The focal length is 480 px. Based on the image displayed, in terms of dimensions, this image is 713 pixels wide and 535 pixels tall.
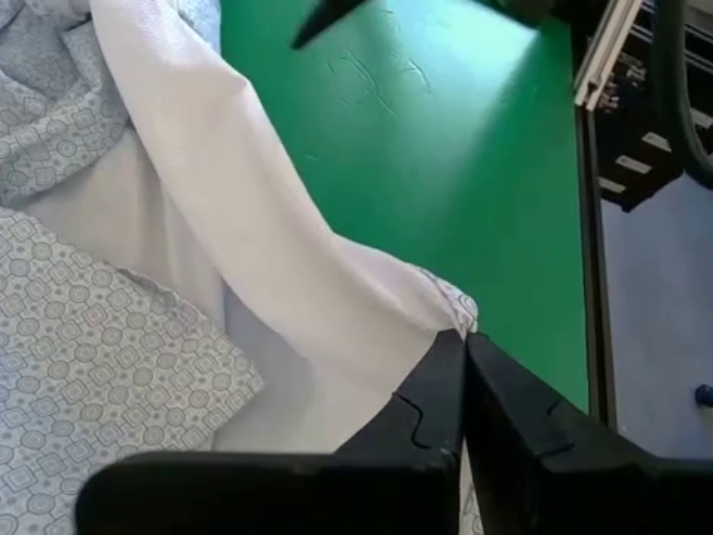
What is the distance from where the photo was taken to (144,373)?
0.208 m

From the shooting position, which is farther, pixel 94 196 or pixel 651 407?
pixel 651 407

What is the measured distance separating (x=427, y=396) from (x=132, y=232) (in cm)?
20.2

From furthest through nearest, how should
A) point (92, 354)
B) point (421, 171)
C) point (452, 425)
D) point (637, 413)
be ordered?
1. point (637, 413)
2. point (421, 171)
3. point (92, 354)
4. point (452, 425)

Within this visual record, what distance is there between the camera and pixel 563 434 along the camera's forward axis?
0.059 meters

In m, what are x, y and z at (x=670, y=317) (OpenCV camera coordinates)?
(0.942, 0.149, 1.350)

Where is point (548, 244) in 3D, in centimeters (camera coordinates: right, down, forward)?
(12.7, -1.5, 30.6)

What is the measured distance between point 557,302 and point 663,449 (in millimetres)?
1181

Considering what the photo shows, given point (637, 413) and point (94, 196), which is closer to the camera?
point (94, 196)

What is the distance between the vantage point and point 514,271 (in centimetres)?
29.0

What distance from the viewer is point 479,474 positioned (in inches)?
3.28

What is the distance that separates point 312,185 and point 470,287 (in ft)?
0.353

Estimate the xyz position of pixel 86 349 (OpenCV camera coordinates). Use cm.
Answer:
(-11.0, 3.4, 20.7)

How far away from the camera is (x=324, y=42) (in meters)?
0.326

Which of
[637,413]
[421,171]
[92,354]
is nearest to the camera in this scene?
[92,354]

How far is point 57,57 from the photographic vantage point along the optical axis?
0.849ft

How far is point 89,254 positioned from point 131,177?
45 millimetres

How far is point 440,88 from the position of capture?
0.339 m

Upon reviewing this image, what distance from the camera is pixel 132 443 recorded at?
7.74 inches

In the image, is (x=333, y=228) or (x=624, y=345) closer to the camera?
(x=333, y=228)

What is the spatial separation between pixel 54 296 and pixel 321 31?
230mm

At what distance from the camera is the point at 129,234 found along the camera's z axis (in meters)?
0.235

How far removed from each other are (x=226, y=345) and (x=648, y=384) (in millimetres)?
1353
